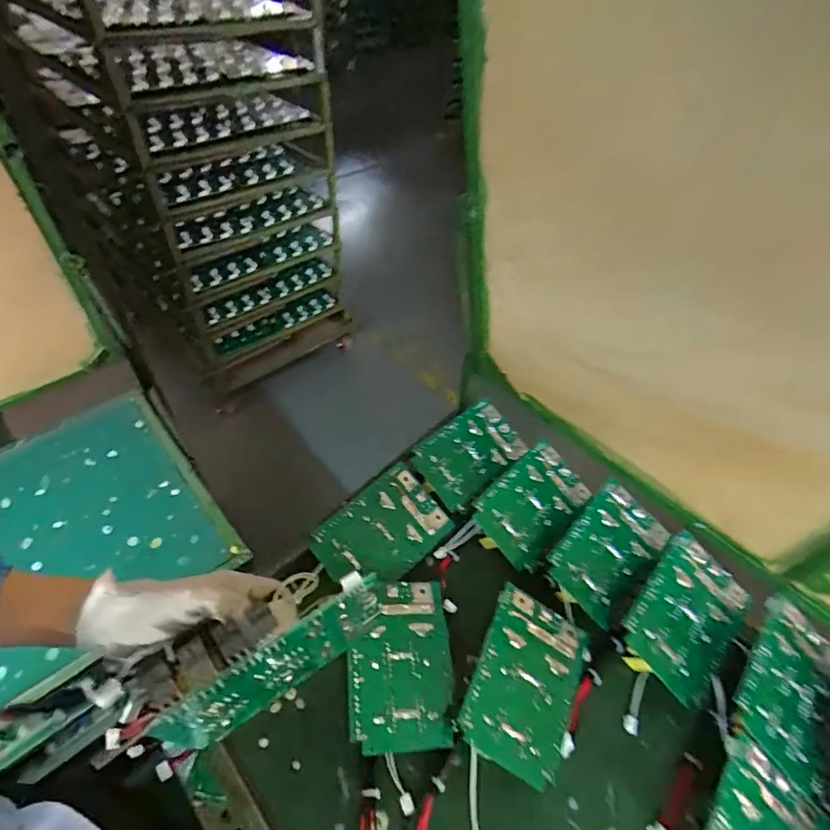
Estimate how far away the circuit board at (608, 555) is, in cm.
62.2
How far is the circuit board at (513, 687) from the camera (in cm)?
52.6
